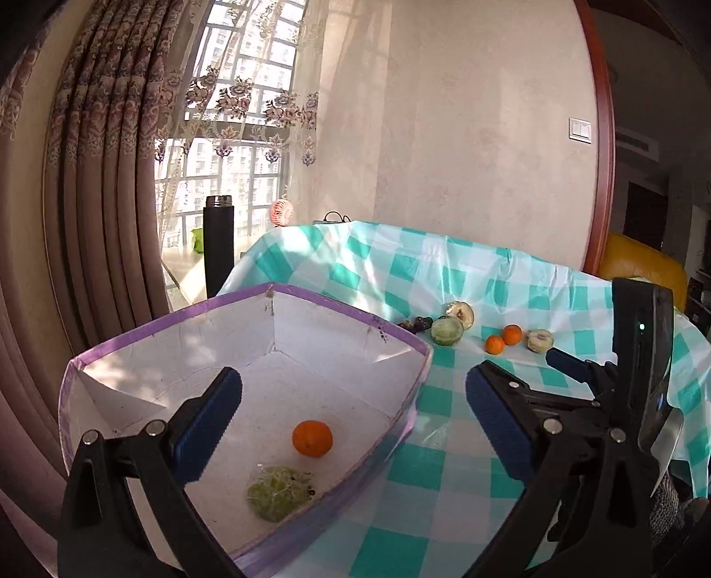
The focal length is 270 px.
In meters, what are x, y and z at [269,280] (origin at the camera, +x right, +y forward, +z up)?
(-0.125, 0.387, 0.017)

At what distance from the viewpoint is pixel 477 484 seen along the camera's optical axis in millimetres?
216

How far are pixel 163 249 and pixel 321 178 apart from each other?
73.0 cm

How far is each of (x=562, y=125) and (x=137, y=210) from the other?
4.516 feet

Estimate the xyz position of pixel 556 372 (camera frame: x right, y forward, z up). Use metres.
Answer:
(0.372, 0.393, -0.147)

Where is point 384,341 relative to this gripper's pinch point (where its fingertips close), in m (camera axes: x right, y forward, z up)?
(0.033, 0.172, -0.020)

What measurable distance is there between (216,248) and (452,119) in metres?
1.00

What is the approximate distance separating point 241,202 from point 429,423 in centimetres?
117.8

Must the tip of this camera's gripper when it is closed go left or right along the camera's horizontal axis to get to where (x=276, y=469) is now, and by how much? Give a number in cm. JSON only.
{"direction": "left", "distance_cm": 7.1}

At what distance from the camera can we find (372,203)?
3.270ft

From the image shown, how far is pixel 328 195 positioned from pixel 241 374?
94.5 cm

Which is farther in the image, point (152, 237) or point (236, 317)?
point (152, 237)

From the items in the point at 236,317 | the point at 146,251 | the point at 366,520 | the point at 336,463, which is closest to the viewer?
the point at 366,520

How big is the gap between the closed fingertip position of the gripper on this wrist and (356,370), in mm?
213

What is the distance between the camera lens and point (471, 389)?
0.10 m

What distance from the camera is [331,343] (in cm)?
34.9

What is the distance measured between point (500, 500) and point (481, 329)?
38.7cm

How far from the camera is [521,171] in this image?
78.8cm

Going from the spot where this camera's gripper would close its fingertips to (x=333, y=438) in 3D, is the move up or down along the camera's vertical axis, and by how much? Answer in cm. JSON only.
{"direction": "down", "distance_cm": 12.9}

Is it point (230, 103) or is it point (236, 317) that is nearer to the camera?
point (236, 317)

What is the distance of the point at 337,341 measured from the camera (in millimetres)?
343

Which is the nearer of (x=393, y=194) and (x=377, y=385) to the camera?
(x=377, y=385)

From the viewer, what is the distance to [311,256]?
0.45m

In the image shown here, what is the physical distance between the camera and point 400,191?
3.534 ft

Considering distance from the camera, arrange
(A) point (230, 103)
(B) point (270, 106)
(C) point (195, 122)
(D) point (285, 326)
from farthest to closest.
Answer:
(B) point (270, 106) > (A) point (230, 103) > (C) point (195, 122) > (D) point (285, 326)

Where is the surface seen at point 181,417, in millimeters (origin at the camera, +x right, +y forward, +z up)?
(-55, 68, -40)

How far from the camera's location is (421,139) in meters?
1.02
